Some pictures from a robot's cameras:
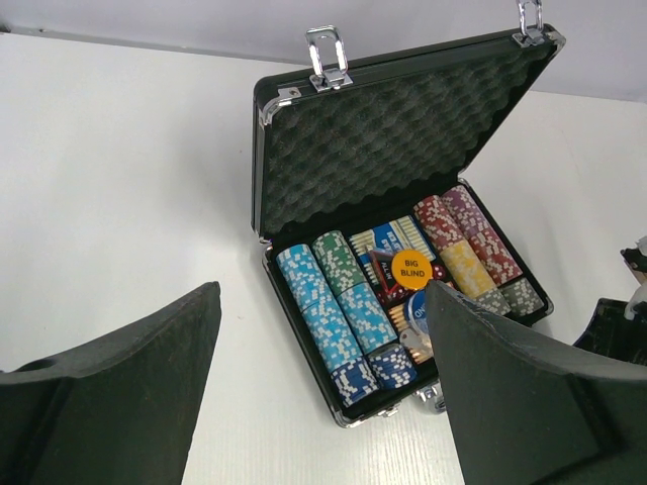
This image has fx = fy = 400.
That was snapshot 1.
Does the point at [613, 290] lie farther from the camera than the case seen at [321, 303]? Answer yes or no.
yes
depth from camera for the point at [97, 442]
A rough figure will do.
7 cm
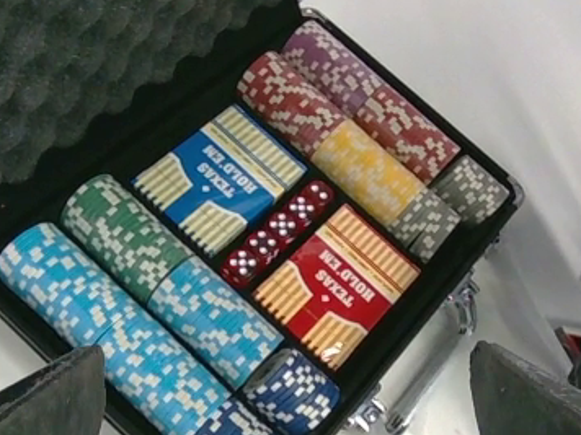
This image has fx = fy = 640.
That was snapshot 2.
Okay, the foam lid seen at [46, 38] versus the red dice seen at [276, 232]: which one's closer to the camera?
the foam lid
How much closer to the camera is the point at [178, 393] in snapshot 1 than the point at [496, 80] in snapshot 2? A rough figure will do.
43 cm
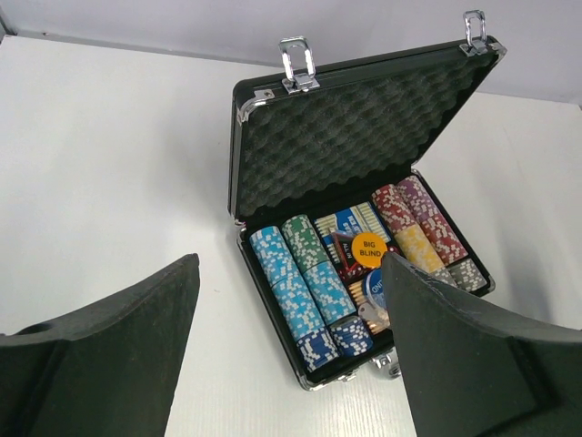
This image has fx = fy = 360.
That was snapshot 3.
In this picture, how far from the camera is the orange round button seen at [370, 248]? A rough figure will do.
46 cm
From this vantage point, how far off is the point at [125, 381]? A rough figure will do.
8 cm
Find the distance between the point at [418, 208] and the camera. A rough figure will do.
50 cm
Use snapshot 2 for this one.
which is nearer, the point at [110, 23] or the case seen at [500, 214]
the point at [110, 23]
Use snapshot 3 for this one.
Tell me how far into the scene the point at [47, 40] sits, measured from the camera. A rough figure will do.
57 cm
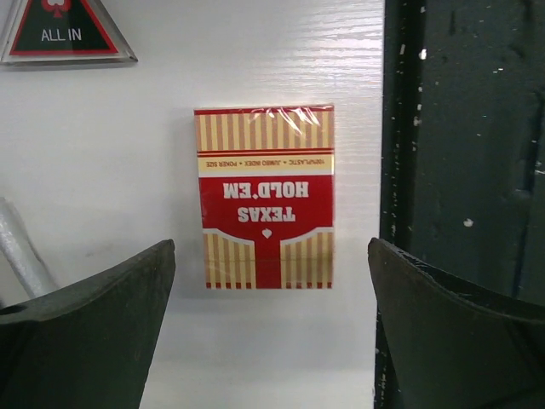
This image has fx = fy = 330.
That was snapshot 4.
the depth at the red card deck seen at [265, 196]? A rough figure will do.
16 cm
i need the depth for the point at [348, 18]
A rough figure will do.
16 cm
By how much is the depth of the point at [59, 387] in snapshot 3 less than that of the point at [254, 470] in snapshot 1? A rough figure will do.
31 cm
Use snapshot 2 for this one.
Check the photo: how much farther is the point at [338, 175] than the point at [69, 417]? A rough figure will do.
29 cm
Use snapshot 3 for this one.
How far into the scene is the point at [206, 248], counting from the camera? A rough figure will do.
46 cm
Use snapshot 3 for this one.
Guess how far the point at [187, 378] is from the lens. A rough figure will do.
39 cm
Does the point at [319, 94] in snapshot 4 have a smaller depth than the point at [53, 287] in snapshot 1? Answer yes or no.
yes
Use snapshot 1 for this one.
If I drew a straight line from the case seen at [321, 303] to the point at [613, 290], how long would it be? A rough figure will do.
42 cm
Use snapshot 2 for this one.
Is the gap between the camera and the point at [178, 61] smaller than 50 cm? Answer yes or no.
yes
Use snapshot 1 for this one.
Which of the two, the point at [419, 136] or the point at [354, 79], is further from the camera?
the point at [419, 136]
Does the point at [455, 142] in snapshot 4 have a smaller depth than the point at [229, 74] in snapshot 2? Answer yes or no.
yes
